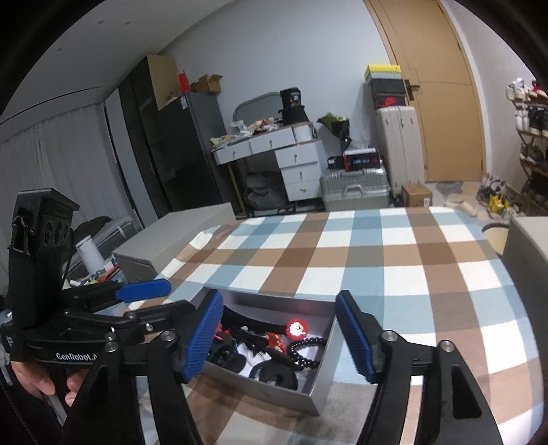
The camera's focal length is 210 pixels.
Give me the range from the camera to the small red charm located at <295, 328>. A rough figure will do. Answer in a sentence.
From the viewpoint of this photo, the small red charm located at <295, 328> is 8 in away.
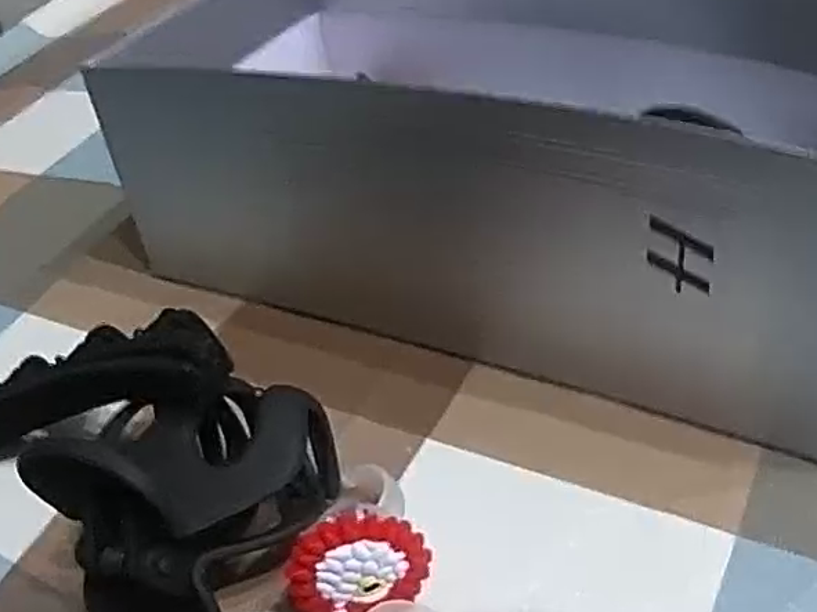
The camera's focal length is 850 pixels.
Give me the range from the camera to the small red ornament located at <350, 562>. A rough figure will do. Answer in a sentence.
From the viewpoint of this photo, the small red ornament located at <350, 562> is 5 in away.
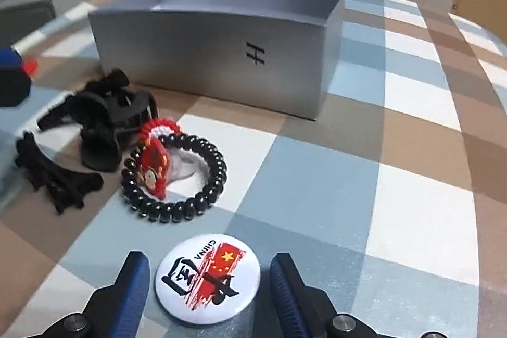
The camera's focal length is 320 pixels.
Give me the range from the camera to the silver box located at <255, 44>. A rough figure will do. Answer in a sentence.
From the viewpoint of this photo, the silver box located at <255, 44> is 7 in away.
